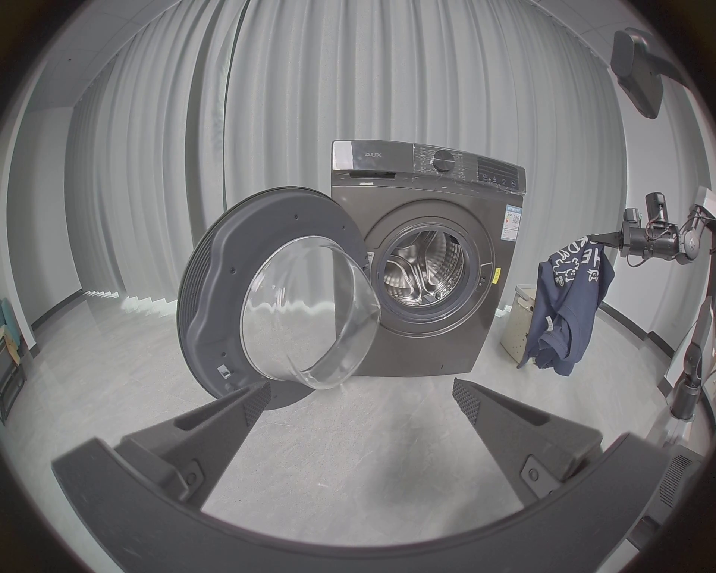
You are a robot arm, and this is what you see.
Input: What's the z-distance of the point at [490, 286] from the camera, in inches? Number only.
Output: 22.9
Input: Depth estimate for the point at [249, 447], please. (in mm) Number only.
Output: 463
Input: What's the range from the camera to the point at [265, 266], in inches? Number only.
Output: 10.6
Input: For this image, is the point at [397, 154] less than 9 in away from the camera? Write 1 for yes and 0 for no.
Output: 0
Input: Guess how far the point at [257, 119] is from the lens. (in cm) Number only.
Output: 78.0
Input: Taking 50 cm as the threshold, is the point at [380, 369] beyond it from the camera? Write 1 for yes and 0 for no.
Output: 1
